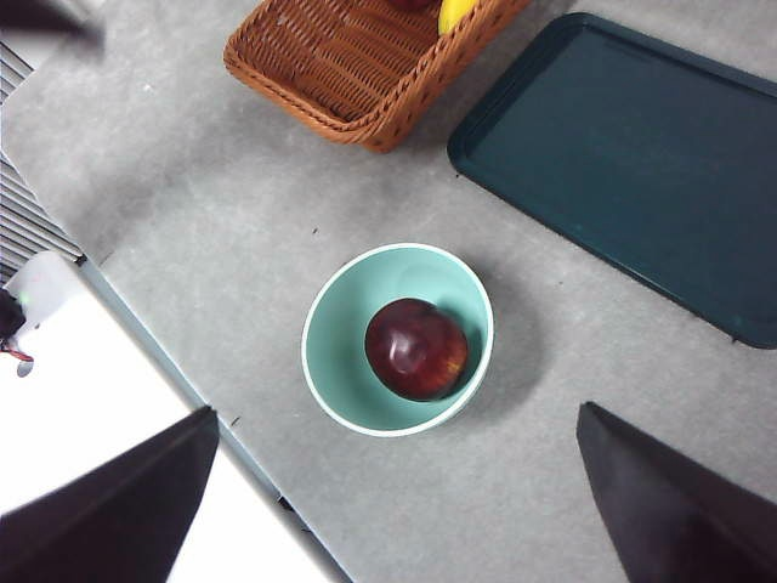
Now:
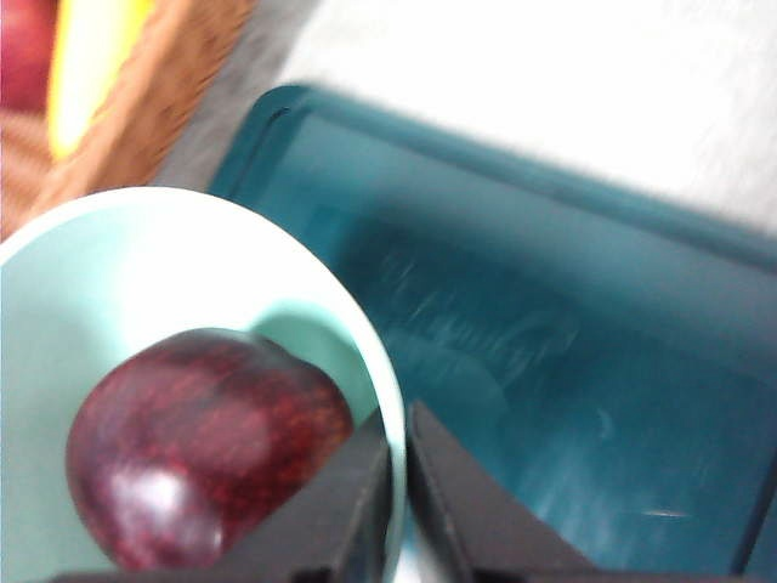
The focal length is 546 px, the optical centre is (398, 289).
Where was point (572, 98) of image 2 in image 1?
[762, 41]
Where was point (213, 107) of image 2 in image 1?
[522, 20]
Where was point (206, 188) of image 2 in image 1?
[511, 62]
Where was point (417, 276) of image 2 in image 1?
[642, 120]
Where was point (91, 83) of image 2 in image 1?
out of view
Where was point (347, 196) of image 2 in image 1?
[604, 74]
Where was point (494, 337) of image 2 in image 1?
[686, 155]
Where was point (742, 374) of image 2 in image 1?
out of view
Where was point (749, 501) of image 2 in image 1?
out of view
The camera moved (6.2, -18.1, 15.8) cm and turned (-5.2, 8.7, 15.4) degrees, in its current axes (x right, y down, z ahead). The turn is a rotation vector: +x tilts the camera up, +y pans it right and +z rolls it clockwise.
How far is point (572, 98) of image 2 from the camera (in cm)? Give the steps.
Same point in image 1: (762, 41)
Lens distortion: small
Without the rotation = (762, 41) rotated by (5.2, -8.7, -15.4) degrees = (588, -76)
Shift in y = -76 - 98 = -174 px
Pixels from centre = -76 - 289 = -365 px
Depth = (focal length * move down - pixels from centre * move ahead) / shift = (546 * (-18.1) - (-365) * 15.8) / (-174) = (-9882.6 - (-5767)) / (-174) = -4115.6 / (-174) = 23.7 cm
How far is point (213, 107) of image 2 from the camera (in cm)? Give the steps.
Same point in image 1: (522, 20)
Lens distortion: small
Without the rotation = (522, 20) rotated by (5.2, -8.7, -15.4) degrees = (357, -54)
Shift in y = -54 - 107 = -161 px
Pixels from centre = -54 - 289 = -343 px
Depth = (focal length * move down - pixels from centre * move ahead) / shift = (546 * (-18.1) - (-343) * 15.8) / (-161) = (-9882.6 - (-5419.4)) / (-161) = -4463.2 / (-161) = 27.7 cm
